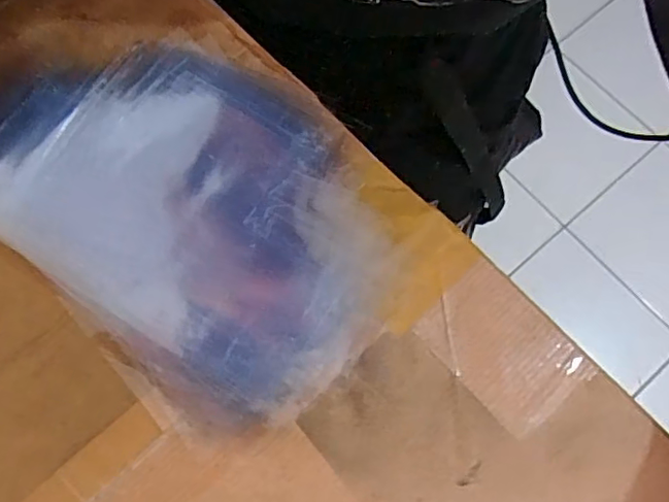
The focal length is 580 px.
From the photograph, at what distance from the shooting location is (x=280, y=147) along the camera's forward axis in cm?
26.8

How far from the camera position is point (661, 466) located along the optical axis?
0.25m

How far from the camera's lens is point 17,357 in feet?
0.78

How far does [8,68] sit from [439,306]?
0.24m

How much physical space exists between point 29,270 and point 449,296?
0.19m

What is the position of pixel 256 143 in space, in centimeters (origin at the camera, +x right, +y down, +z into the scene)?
(-3.8, -5.1, 26.6)

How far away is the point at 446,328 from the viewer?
0.840 feet

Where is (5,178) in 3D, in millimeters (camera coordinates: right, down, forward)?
(-153, -34, 252)

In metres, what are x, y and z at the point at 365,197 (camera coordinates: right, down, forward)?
(0.013, -0.026, 0.271)

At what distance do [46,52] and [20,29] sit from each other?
20 mm

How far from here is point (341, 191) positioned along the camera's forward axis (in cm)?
26.9

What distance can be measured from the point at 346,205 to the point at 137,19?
0.505ft

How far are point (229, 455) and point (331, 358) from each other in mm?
56

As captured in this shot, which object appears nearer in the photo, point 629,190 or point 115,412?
point 115,412

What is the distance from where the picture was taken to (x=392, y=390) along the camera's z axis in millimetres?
246

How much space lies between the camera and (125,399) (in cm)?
23.6

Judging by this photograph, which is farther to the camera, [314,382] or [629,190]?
[629,190]

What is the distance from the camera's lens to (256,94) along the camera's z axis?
0.27 m

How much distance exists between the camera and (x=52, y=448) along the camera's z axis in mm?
228

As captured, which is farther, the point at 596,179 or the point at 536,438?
the point at 596,179

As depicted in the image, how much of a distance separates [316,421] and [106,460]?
8.6 cm
